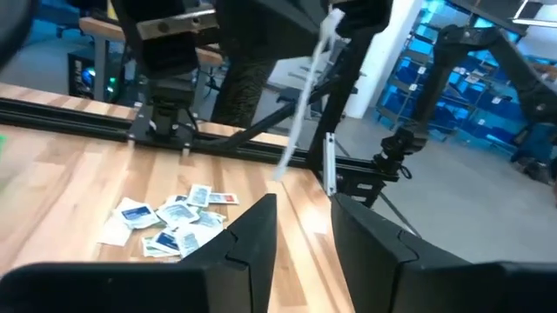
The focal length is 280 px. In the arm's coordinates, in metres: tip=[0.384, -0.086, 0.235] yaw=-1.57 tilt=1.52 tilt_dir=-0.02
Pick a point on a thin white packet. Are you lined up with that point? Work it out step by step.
Thin white packet: at (136, 213)
Going straight down, the gripper lands: below the image
Offset right in the image ≈ -0.173 m
Offset up in the image ≈ 0.253 m
Image right, in the arm's axes = (cos(yaw), sin(yaw)) = (cos(-1.57), sin(-1.57)) = (0.001, -1.000)
Image up, in the arm's axes = (-sin(yaw), cos(yaw)) = (1.000, 0.001)
Move = offset right × image right + offset up × image up = -0.173 × (0.001, -1.000) + 0.253 × (1.000, 0.001) = (0.253, 0.173) m
Target = tip + move = (0.384, -0.086) + (0.253, 0.173) = (0.637, 0.087) m
Distance to move = √(0.253² + 0.173²) = 0.306 m
Lined up (within 0.02 m)? 0.306 ≥ 0.02, so no
